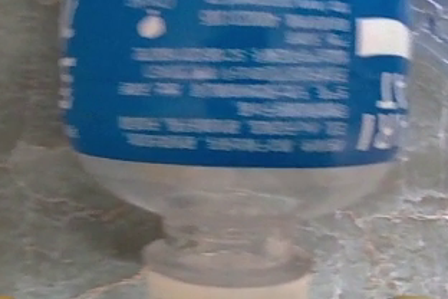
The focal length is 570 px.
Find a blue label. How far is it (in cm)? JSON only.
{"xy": [234, 16], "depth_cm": 7.7}
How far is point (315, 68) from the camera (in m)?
0.079
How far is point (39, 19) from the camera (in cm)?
12.7
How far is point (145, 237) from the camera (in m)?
0.137
